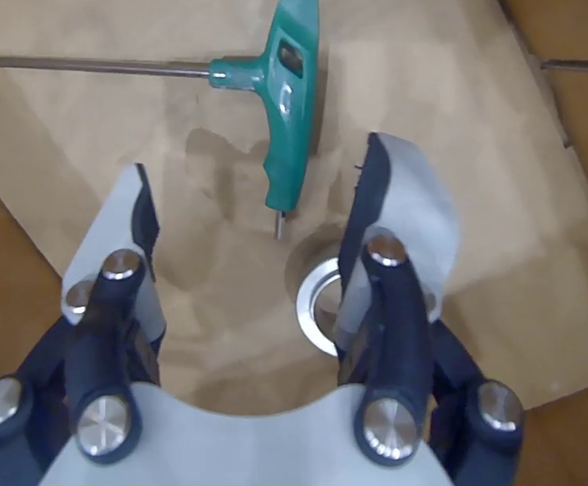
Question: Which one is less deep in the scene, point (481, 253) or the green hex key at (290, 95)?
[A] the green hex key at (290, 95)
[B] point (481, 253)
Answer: A

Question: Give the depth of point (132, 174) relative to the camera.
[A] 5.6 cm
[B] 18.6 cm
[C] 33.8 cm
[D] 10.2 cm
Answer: D

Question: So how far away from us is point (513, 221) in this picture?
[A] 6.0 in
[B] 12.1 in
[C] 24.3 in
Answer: A

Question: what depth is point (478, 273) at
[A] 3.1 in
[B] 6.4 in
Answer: B

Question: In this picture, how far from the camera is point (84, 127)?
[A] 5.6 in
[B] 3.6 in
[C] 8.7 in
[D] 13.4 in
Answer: A

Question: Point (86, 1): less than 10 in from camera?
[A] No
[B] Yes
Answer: B

